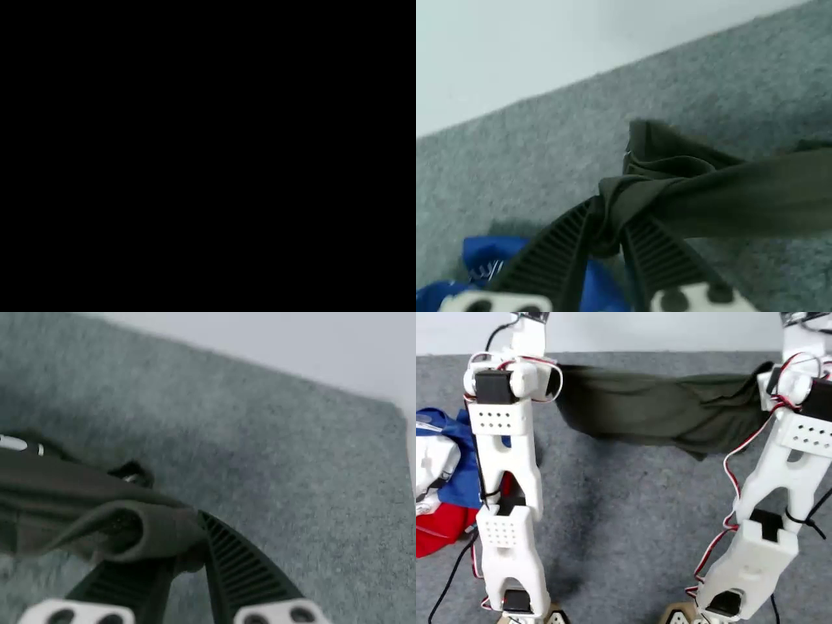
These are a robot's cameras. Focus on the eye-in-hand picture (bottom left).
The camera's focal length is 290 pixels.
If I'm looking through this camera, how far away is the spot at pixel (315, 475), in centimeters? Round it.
About 41 centimeters
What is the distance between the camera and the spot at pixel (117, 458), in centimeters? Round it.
About 33 centimeters
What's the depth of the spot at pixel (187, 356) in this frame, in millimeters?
About 393 millimeters
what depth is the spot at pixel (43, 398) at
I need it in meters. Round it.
About 0.32 meters
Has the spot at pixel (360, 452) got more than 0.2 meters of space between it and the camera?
Yes
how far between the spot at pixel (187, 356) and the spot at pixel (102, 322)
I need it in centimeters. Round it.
About 11 centimeters
